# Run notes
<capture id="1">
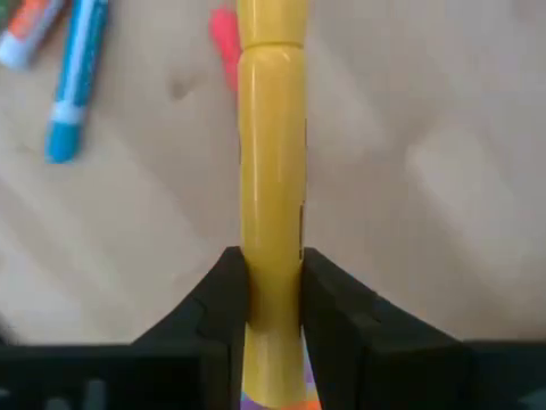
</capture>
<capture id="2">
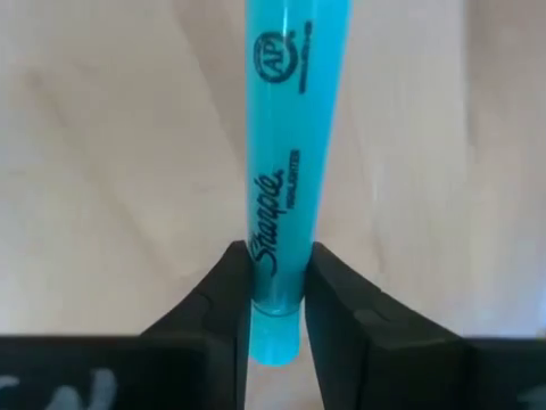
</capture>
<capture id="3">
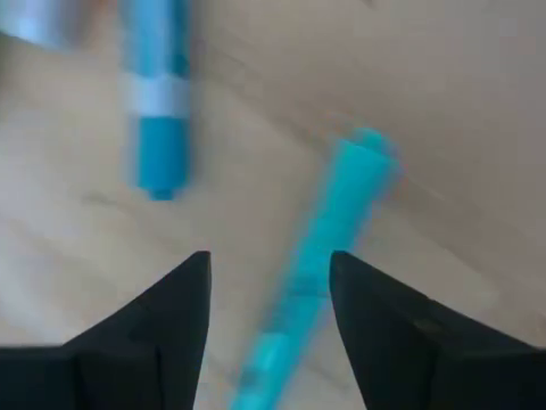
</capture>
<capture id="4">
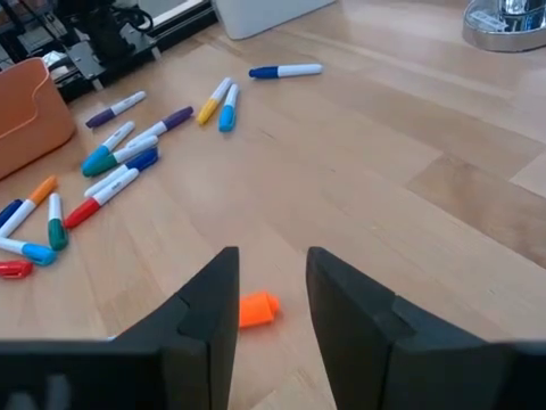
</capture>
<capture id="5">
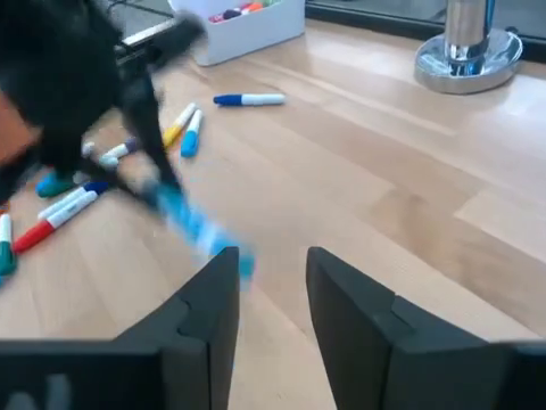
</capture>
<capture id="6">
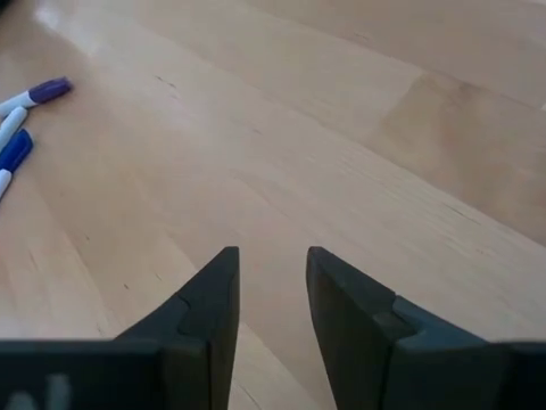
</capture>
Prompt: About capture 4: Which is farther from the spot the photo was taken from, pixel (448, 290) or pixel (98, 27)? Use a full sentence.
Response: Between pixel (448, 290) and pixel (98, 27), the object deeper in the scene is pixel (98, 27).

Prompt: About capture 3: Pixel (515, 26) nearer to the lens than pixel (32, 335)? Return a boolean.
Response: True

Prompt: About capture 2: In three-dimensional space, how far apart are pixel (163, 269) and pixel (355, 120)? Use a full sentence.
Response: Measured point to point, pixel (163, 269) and pixel (355, 120) are 9.8 centimeters apart.

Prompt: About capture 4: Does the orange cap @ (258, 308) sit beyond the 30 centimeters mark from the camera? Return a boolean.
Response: False

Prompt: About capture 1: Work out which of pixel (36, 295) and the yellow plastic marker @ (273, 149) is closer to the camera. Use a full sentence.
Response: Between pixel (36, 295) and the yellow plastic marker @ (273, 149), the one more in the foreground is the yellow plastic marker @ (273, 149).

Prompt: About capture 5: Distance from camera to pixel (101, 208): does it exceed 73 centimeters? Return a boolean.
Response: False

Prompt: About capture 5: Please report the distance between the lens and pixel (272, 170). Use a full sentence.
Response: As far as I can tell, pixel (272, 170) is 34.4 centimeters from the camera.

